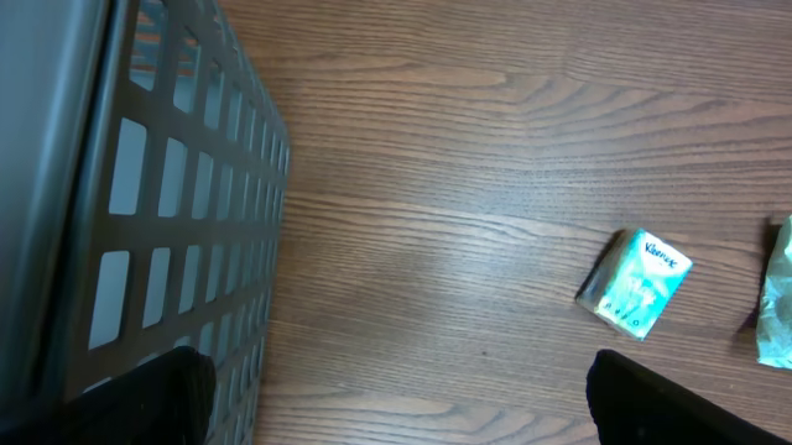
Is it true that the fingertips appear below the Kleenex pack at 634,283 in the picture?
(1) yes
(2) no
(1)
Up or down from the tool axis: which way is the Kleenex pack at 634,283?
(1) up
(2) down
(2)
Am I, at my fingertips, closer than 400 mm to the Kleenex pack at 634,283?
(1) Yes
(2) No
(1)
